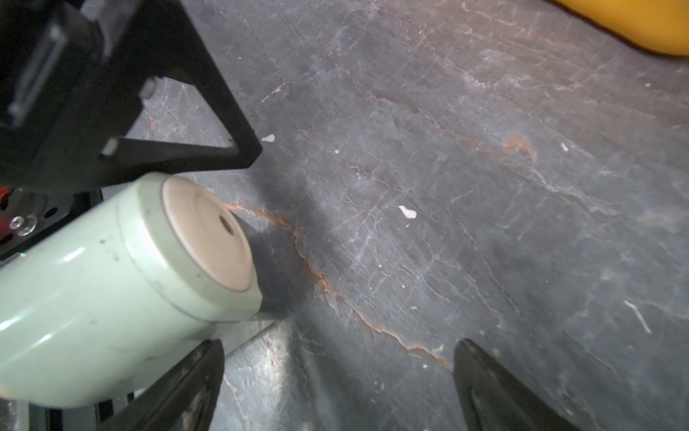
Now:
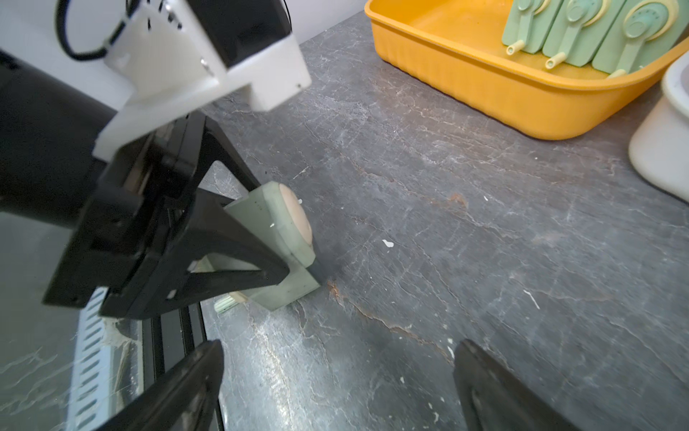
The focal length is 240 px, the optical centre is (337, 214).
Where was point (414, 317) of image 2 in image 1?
[447, 334]
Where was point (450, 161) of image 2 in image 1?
[508, 84]
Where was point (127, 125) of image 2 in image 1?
moved
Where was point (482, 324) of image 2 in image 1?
[557, 352]
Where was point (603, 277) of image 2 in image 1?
out of view
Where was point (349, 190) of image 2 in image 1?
[348, 124]
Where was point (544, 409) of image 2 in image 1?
on the gripper
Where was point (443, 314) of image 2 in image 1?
[494, 333]
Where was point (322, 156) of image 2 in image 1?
[307, 67]
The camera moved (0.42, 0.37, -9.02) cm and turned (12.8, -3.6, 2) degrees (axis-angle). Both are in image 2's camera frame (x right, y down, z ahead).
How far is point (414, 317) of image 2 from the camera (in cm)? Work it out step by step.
Match in image 1: (447, 334)
Lens distortion: small, but non-square pixels can throw off triangulation
Estimated depth ≈ 19.5 cm
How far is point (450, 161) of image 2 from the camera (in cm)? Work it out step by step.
Match in image 1: (508, 84)
Lens distortion: small, but non-square pixels can throw off triangulation
Estimated depth ≈ 27.0 cm
